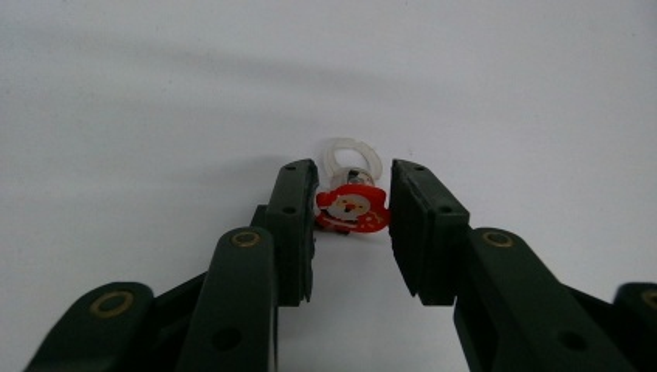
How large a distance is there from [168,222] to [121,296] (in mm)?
50

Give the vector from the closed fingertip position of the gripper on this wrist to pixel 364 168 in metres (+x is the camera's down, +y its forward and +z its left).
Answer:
(-0.009, 0.015, -0.004)

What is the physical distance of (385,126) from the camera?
134mm

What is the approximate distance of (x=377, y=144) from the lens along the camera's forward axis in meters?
0.132

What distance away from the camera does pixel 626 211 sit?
0.164 metres

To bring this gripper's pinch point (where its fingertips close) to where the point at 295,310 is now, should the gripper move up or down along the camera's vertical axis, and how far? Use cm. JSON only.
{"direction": "down", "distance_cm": 3.8}

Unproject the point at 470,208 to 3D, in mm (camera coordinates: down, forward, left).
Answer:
(9, 137, -58)

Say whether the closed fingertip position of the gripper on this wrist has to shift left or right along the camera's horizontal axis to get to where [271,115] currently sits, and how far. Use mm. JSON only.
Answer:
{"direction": "left", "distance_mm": 30}

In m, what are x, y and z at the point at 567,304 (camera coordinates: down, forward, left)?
(0.019, 0.053, -0.038)

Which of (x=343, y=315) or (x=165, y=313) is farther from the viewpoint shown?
(x=343, y=315)

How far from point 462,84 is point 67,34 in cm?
15.2

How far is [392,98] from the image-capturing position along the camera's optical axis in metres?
0.139

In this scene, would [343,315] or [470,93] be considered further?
[470,93]

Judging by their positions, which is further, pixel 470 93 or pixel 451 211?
pixel 470 93

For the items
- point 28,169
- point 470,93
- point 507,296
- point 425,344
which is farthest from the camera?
point 470,93

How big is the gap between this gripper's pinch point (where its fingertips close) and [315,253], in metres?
0.025

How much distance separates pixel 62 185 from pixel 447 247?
4.20 inches

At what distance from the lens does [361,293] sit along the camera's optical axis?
11.5cm

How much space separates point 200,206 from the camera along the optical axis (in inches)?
4.20

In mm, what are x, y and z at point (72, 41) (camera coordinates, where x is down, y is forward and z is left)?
(-47, 107, 83)

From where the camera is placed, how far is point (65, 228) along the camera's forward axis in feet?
0.310

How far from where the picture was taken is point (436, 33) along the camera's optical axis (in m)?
0.155

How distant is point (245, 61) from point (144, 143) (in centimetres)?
4.6

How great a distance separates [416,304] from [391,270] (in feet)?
0.050

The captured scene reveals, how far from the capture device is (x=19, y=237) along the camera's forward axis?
0.091m

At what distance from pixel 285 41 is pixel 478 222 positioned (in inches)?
4.14

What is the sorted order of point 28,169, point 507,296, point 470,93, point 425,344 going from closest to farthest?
point 507,296
point 28,169
point 425,344
point 470,93
